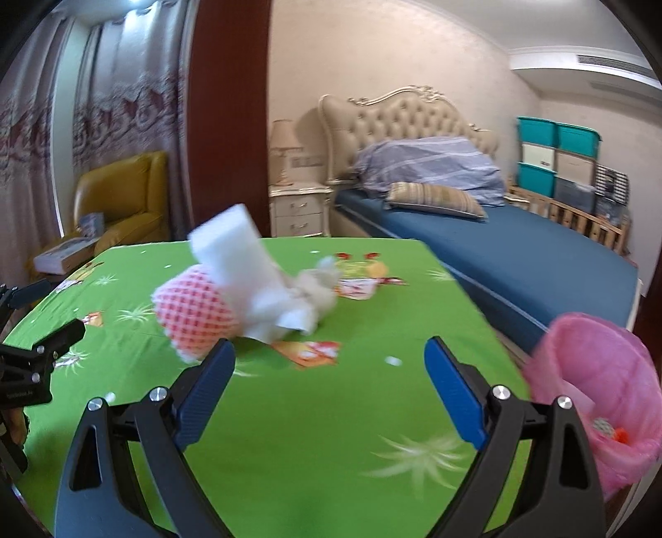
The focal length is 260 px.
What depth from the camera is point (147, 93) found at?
1.140 meters

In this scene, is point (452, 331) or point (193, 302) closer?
point (193, 302)

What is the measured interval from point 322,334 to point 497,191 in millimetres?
2146

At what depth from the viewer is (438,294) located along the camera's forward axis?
31.9 cm

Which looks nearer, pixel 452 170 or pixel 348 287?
pixel 348 287

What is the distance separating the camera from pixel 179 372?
19.7 centimetres

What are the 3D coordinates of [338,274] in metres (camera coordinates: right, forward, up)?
(0.009, 0.277, -0.001)

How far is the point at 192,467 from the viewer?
118 mm

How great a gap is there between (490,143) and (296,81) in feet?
6.947

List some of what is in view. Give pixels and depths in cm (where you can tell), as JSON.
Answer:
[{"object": "blue bed", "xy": [517, 256], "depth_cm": 76.1}, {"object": "pink-lined bin", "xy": [599, 389]}, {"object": "orange wrapper", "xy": [313, 352], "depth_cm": 23.1}, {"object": "white foam block", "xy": [235, 256], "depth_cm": 19.6}, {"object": "red-and-white foam net", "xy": [195, 310]}, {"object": "nightstand", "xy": [298, 210], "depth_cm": 166.6}]

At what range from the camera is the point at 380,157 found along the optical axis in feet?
5.037

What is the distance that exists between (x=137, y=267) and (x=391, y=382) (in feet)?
1.583

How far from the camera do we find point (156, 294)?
0.644 feet

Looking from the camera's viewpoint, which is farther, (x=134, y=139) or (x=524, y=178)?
(x=524, y=178)

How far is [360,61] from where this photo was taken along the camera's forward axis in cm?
160.9

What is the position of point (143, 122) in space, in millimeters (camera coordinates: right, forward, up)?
(-1360, 1243, 1102)

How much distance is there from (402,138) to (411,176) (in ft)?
2.014

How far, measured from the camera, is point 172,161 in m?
1.419
